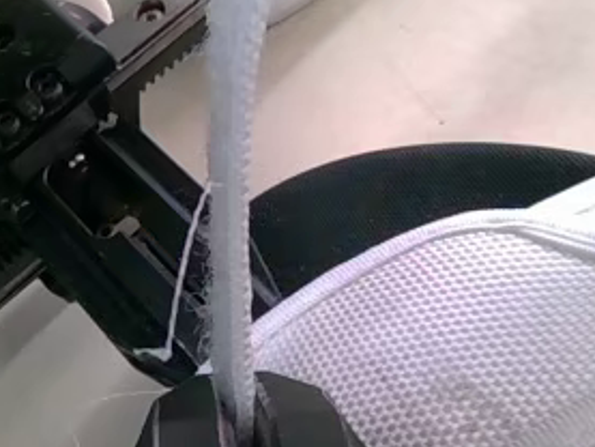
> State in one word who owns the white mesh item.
Unknown
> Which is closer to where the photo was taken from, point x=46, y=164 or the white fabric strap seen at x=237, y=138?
the white fabric strap seen at x=237, y=138
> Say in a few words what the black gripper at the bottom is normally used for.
Grasping and holding objects
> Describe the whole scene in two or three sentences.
A pale, fuzzy-edged strip runs from the top of the view down to the black gripper at the bottom. To the right is a white mesh item with a raised edge, with a dark curved surface behind it. Black mechanical parts, including a toothed rail, fill the left side above a pale surface.
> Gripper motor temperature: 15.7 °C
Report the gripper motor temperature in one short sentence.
The gripper motor temperature is 15.7 °C.
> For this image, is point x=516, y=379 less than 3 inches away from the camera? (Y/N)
N
